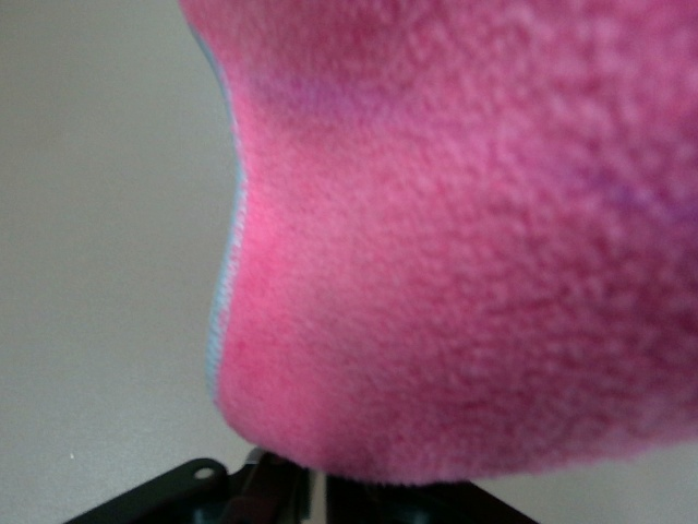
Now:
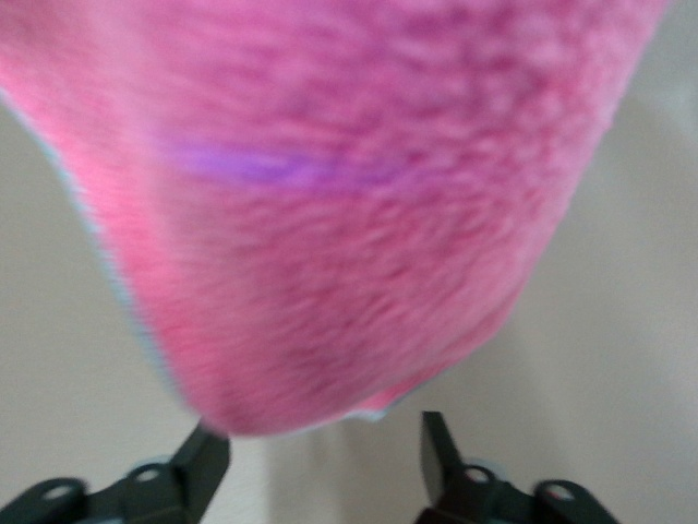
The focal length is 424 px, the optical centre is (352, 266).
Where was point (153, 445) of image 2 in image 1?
[126, 428]
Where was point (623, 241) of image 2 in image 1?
hidden
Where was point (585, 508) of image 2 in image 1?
on the gripper
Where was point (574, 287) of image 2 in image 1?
hidden
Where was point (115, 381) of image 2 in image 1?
[112, 354]
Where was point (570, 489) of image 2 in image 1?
on the gripper
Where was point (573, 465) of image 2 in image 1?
out of view
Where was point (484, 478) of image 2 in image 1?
on the gripper
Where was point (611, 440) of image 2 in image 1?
out of view
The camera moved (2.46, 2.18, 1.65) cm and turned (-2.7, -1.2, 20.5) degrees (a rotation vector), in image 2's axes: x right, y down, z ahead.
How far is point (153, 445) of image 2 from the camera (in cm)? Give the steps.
In image 1: (126, 428)
Lens distortion: small
With the camera's turn undone = (126, 428) rotated by (2.7, 1.2, -20.5) degrees = (207, 469)
Parallax in x = 207 - 153 = 54 px
Pixels from centre = 207 - 352 = -145 px
Depth = (focal length · move right - pixels from centre · move ahead) / parallax = (424 · 2.46 - (-145) · 1.65) / 54 = (1043.04 - (-239.25)) / 54 = 1282.29 / 54 = 23.7 cm
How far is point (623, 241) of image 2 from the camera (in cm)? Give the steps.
In image 1: hidden, so can't triangulate
Estimated depth ≈ 31.8 cm
